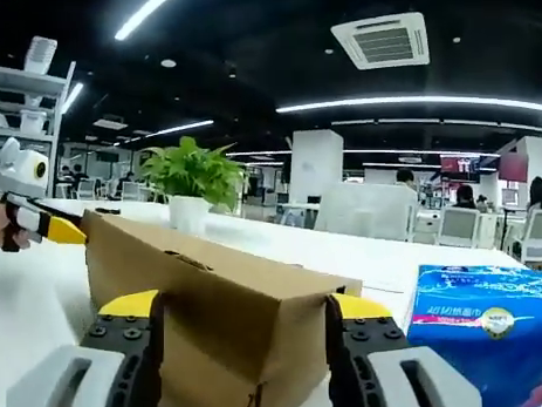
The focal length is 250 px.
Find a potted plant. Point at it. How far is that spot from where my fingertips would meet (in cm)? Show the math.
Where the fingertips would meet: at (256, 285), depth ≈ 12.8 cm
Potted plant: at (194, 175), depth ≈ 80.9 cm
Forward = object depth - fingertip depth = 80.9 - 12.8 = 68.1 cm
Right of the fingertips ≈ -14.6 cm
Down from the fingertips ≈ -8.6 cm
Straight-line distance = sqrt(forward^2 + right^2 + down^2) = sqrt(68.1^2 + (-14.6)^2 + (-8.6)^2) = 70.2 cm
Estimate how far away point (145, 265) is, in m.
0.142
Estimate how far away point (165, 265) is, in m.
0.128
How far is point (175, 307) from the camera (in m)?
0.117
